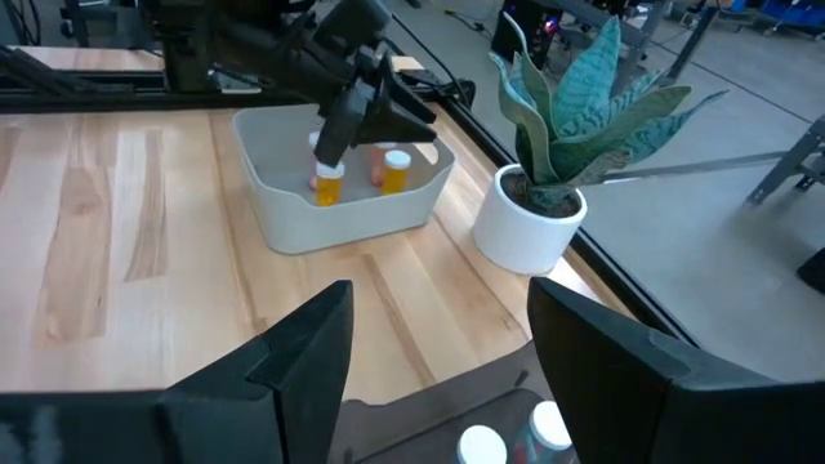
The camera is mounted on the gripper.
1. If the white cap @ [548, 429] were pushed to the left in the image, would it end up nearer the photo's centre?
yes
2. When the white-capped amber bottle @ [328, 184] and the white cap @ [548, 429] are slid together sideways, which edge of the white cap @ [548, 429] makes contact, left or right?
left
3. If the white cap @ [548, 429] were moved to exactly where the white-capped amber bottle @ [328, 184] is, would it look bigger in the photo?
no
